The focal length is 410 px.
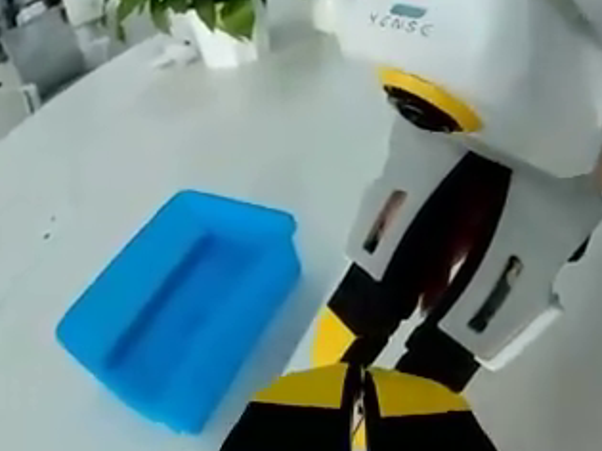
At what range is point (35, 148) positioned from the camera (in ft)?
2.173

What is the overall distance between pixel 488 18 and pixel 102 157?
592 millimetres

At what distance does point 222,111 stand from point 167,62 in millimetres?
357

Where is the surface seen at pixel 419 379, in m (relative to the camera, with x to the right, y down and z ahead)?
(0.031, 0.043, 0.103)

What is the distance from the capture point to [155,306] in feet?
1.052

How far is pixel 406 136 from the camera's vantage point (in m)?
0.159

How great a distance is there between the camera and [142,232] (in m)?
0.311

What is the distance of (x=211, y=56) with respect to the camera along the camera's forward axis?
696 millimetres

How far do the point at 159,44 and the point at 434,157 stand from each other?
1.012 metres

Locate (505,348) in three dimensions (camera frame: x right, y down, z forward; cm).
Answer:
(6.5, 4.3, 11.8)

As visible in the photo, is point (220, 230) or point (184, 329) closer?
point (184, 329)

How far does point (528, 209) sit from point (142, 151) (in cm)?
52.0

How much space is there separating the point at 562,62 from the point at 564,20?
0.010m

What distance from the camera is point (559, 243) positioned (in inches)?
4.26

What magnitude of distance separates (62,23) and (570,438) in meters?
2.448

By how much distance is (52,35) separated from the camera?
1696 mm

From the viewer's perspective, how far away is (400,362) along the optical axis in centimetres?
14.5

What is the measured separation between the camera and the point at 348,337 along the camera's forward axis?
16.2cm

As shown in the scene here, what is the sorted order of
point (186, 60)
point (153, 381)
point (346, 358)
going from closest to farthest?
point (346, 358) < point (153, 381) < point (186, 60)

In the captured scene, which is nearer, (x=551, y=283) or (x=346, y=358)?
(x=551, y=283)

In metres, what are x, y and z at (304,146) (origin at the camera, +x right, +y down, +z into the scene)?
(0.004, -0.088, 0.451)

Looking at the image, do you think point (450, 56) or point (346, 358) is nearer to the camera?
point (450, 56)

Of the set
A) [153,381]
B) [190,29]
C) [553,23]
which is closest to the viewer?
[553,23]
